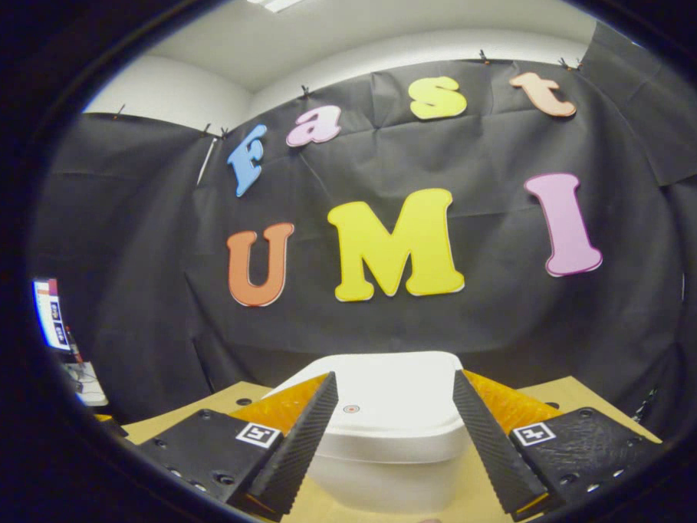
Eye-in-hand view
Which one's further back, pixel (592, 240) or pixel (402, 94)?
pixel (402, 94)
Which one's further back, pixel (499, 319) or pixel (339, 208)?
pixel (339, 208)
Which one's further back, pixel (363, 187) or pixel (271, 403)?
pixel (363, 187)
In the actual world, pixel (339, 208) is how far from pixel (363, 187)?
0.097 metres
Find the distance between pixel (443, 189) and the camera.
0.589 metres
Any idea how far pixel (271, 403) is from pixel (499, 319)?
0.567 metres
